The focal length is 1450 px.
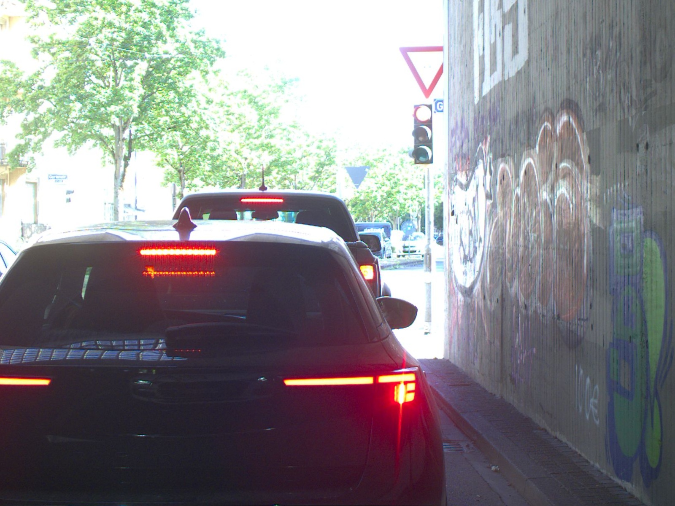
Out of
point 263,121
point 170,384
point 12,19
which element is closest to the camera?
point 170,384

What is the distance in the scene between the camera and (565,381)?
976cm

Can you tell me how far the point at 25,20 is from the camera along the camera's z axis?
63.9m

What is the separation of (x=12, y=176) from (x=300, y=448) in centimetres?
5918

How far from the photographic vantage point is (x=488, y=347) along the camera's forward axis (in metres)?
13.5

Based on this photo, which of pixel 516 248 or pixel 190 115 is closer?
pixel 516 248

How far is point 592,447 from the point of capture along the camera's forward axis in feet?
29.1

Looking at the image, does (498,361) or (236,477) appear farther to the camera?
(498,361)

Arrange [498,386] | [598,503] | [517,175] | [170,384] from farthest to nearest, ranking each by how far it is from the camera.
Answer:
[498,386], [517,175], [598,503], [170,384]

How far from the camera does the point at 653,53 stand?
24.3ft

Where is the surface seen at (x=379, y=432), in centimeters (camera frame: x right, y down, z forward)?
(13, 54, 436)

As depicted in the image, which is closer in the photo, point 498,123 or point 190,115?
point 498,123

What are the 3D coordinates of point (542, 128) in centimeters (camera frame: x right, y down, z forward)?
(150, -91, 1063)

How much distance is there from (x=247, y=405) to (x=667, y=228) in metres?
3.50

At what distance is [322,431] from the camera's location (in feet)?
14.1

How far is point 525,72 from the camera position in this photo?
1141cm

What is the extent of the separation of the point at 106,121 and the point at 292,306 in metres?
50.0

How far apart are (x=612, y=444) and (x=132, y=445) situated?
4.66 metres

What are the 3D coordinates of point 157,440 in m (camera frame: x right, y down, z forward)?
(-0.53, 0.55, 4.27)

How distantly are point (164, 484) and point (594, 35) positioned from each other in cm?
548

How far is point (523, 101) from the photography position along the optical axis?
11.4m

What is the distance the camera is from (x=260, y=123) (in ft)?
226

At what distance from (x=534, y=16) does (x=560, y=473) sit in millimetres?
3868
